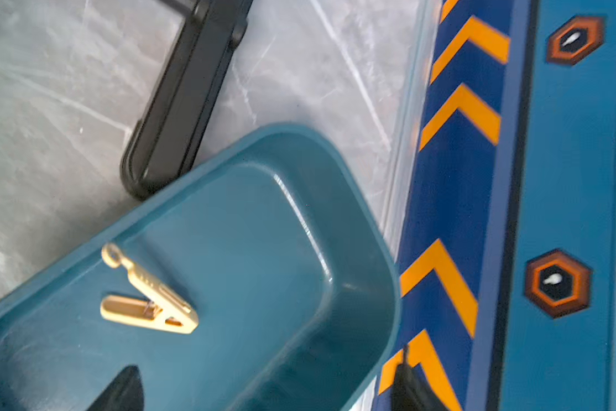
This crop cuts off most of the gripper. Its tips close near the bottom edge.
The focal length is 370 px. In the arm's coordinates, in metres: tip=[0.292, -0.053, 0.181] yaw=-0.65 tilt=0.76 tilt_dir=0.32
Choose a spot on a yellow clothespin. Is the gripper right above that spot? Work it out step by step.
Yellow clothespin: pixel (151, 300)
Where the gripper would land: (153, 292)
Offset right in the picture ≈ 0.000 m
Offset up in the picture ≈ -0.006 m
Picture right, in the arm's axes = (cos(yaw), sin(yaw)) = (cos(-0.65), sin(-0.65)) = (0.796, -0.605)
Picture up, in the arm's axes = (-sin(yaw), cos(yaw)) = (0.605, 0.796)
Move = offset right × picture right + offset up × picture up = 0.000 × (0.796, -0.605) + (-0.006) × (0.605, 0.796) = (-0.004, -0.005) m
Target = tip + move = (0.292, -0.053) + (-0.004, -0.005) = (0.288, -0.058) m
Length of the move = √((-0.004)² + (-0.005)²) = 0.006 m
Lined up (within 0.02 m)? 0.006 < 0.02, so yes
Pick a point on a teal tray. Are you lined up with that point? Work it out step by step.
Teal tray: pixel (265, 206)
Where the gripper would land: (153, 292)
Offset right in the picture ≈ 0.082 m
Offset up in the picture ≈ 0.052 m
Picture right, in the arm's axes = (cos(yaw), sin(yaw)) = (cos(-0.65), sin(-0.65)) = (0.796, -0.605)
Picture up, in the arm's axes = (-sin(yaw), cos(yaw)) = (0.605, 0.796)
Move = offset right × picture right + offset up × picture up = 0.082 × (0.796, -0.605) + 0.052 × (0.605, 0.796) = (0.097, -0.008) m
Target = tip + move = (0.292, -0.053) + (0.097, -0.008) = (0.389, -0.061) m
Length of the move = √(0.097² + (-0.008)²) = 0.097 m
Lined up (within 0.02 m)? 0.097 ≥ 0.02, so no
